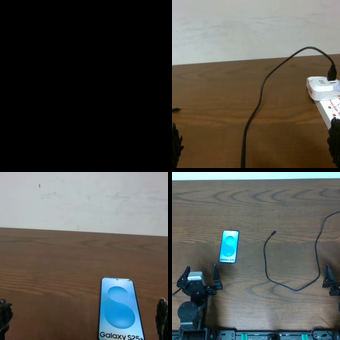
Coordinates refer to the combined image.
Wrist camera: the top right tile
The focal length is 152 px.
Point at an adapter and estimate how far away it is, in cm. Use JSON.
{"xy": [324, 86], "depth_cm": 31.7}
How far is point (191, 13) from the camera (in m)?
0.540
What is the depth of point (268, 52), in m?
0.600
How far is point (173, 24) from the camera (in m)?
0.564
